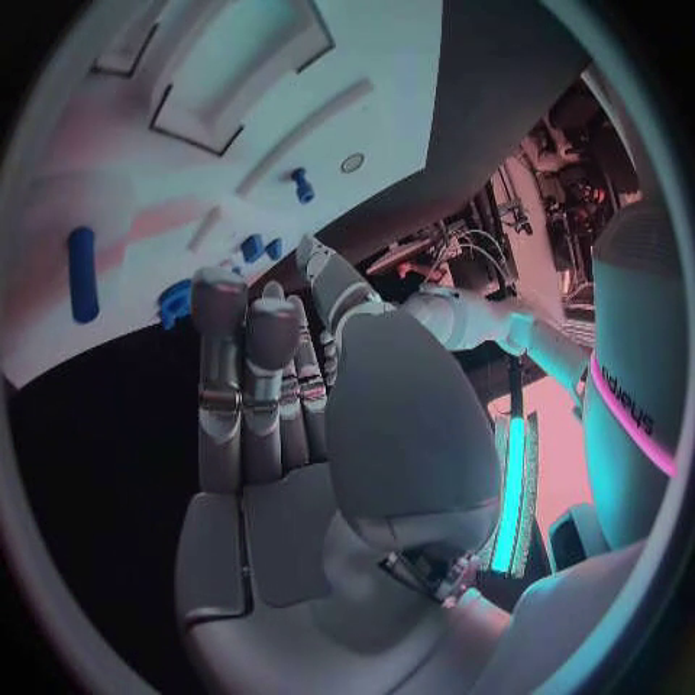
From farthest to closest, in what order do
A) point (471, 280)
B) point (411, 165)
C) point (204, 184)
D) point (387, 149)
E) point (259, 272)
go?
point (471, 280), point (259, 272), point (411, 165), point (387, 149), point (204, 184)

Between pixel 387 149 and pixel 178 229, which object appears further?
pixel 387 149

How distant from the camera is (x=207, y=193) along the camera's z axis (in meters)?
0.095

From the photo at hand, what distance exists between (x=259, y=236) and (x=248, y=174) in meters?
0.079

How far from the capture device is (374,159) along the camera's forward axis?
0.153 metres

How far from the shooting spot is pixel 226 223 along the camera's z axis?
13.6cm

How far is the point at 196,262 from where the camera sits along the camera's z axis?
15.5 centimetres

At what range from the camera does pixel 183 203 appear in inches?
3.46

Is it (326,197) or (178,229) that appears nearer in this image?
(178,229)

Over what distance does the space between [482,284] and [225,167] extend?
155.5 centimetres

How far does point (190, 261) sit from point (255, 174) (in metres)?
0.100

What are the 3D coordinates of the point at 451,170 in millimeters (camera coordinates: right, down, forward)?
(166, -216, 224)

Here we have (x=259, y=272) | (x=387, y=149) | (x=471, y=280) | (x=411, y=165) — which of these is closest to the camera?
(x=387, y=149)

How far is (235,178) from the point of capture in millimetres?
100

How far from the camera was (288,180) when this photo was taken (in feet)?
0.423

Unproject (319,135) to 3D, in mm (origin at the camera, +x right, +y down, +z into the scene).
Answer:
(-15, -112, 100)

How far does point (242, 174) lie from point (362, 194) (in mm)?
156

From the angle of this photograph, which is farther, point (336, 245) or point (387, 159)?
point (336, 245)

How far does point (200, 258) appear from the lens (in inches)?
6.10

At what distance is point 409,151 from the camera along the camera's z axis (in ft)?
0.509

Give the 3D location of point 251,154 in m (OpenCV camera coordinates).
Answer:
(-0.056, -0.095, 0.089)

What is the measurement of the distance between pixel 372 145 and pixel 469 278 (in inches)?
56.19

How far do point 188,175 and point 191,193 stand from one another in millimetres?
14
